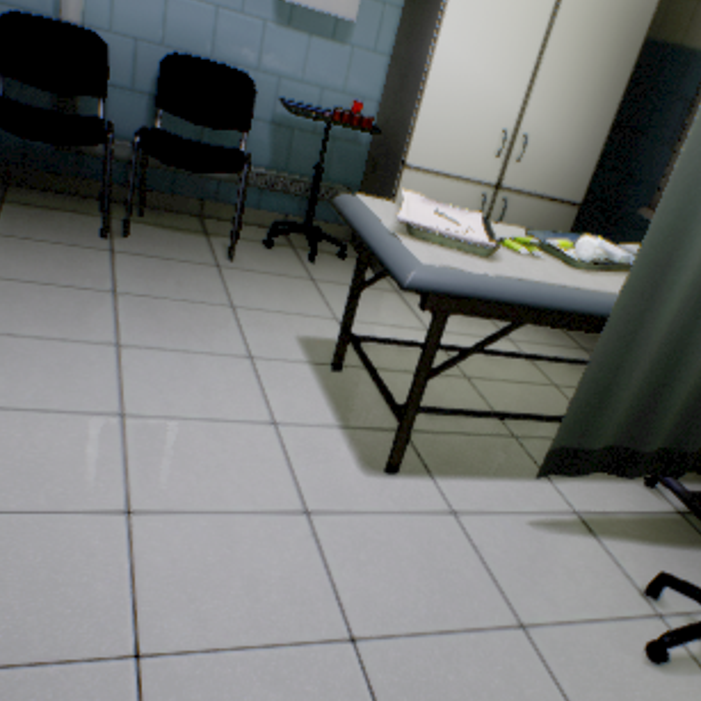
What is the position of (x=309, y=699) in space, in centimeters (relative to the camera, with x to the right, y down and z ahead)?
(-9, 78, 155)

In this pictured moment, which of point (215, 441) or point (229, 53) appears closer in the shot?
point (215, 441)

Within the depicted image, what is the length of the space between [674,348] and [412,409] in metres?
0.85

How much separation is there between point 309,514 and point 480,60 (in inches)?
110

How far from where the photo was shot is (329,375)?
304cm

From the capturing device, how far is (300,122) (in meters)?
4.46

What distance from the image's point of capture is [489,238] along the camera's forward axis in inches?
101

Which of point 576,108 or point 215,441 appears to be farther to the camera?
point 576,108

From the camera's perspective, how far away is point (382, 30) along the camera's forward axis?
4.36 metres

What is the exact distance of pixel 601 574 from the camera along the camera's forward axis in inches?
86.9

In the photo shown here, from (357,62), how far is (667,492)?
2.96 metres

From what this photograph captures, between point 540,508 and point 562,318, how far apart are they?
0.67 meters

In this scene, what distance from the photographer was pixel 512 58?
4.00 m

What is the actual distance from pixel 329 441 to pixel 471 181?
225 cm

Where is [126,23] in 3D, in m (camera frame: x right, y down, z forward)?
(-1.10, -1.61, 4.04)

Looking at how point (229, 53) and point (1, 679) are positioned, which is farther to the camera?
point (229, 53)

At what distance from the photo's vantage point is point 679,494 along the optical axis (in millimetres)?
2621

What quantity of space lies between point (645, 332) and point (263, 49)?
2936 mm

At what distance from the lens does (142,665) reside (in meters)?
1.55

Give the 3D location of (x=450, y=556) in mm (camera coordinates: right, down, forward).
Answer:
(307, 626, 2123)

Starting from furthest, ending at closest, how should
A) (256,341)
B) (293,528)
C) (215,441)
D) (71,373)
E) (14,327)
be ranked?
(256,341) > (14,327) > (71,373) > (215,441) > (293,528)

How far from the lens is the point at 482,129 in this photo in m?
4.13

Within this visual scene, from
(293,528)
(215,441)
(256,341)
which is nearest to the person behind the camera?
(293,528)
